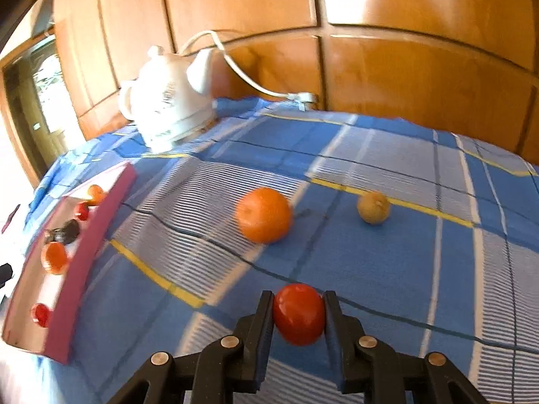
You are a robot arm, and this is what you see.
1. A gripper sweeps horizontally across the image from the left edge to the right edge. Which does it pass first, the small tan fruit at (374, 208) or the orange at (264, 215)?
the orange
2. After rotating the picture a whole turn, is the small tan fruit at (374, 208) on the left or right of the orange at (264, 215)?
right
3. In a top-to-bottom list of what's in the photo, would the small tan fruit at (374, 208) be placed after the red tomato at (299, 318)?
no
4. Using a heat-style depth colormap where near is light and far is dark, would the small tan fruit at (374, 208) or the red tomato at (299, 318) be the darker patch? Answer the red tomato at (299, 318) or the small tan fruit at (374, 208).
the small tan fruit
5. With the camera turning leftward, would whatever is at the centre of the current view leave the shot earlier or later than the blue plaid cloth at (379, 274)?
later
